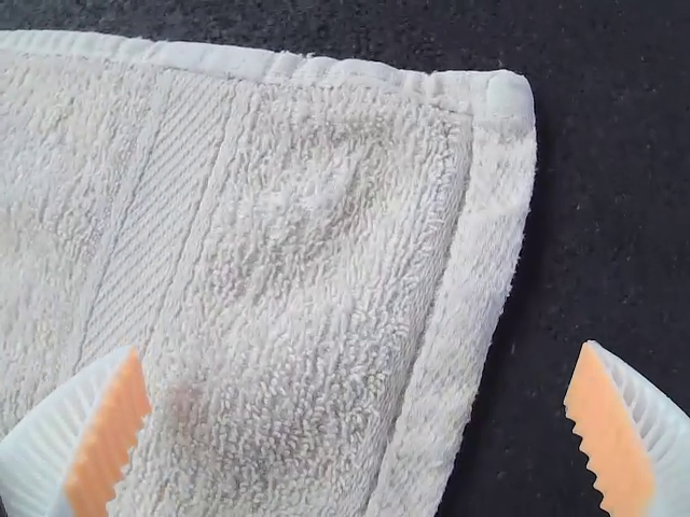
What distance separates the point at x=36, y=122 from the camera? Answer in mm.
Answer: 144 mm
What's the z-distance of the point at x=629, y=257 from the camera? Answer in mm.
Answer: 121 mm
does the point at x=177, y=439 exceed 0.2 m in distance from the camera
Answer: Nope
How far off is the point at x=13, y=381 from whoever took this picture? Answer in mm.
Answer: 130 mm
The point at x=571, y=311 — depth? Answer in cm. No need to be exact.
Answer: 12 cm
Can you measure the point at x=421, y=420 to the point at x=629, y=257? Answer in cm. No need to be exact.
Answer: 6 cm
